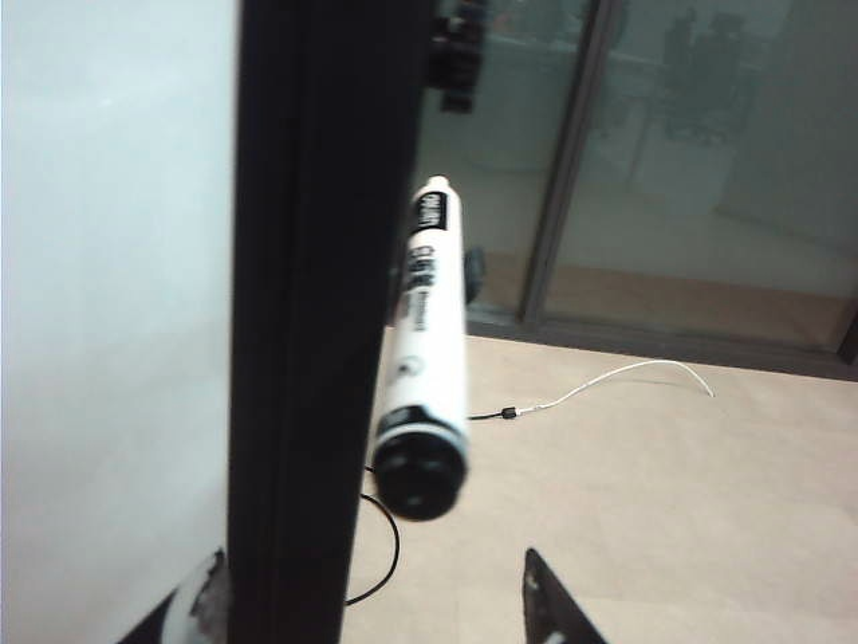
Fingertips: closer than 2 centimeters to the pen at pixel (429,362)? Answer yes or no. no
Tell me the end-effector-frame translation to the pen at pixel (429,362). right 0.7 centimeters; up 2.3 centimeters; forward 2.0 centimeters
